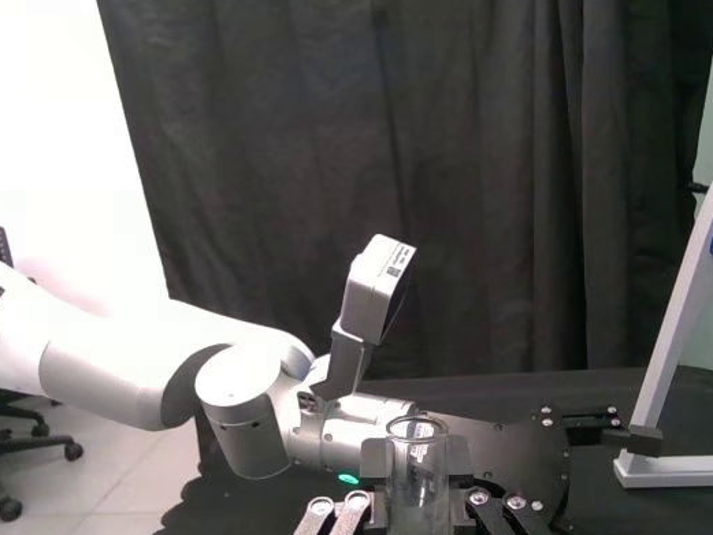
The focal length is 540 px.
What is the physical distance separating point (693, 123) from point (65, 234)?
7.212 feet

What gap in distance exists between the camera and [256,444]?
1.196ft

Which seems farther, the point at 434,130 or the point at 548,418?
the point at 434,130

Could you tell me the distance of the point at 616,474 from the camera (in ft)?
1.529

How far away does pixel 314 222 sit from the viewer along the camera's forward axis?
4.115 ft

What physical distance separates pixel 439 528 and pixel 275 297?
3.952ft

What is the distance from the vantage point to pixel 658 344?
1.430 ft

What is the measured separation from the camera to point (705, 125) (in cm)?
111.5

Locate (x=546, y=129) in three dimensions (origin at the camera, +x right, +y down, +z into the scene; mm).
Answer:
(324, -235, 898)

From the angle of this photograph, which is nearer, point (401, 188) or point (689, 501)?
point (689, 501)

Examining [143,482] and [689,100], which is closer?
[689,100]

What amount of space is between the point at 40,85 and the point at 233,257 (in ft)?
4.370

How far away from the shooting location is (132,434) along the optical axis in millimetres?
2072

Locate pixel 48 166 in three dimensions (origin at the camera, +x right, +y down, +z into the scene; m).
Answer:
(-1.204, -0.398, 2.152)

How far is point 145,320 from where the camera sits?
44.1cm

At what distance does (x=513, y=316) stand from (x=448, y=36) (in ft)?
1.913

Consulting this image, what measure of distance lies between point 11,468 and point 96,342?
6.315 feet

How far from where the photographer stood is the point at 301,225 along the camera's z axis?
1266mm

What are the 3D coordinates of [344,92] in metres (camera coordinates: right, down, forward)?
(-0.026, -0.377, 1.157)

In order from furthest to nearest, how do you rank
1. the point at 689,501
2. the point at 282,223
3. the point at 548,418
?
the point at 282,223
the point at 689,501
the point at 548,418

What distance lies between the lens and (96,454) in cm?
195.5

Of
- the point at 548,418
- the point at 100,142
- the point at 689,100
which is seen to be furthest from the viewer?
the point at 100,142

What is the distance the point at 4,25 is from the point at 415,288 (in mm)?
1916
